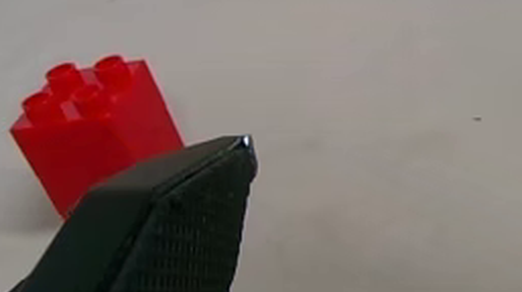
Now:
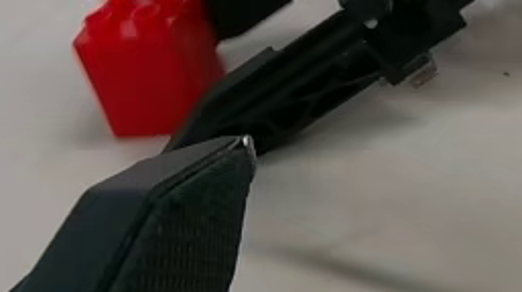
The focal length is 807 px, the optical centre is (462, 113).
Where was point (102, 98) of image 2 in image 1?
[45, 182]
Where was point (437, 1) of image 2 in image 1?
moved
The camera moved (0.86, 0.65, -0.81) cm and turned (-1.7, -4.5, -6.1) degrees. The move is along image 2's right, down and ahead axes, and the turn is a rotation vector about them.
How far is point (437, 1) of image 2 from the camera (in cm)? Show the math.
Same point in image 1: it moved, so can't triangulate
Depth by eye ≈ 22.2 cm
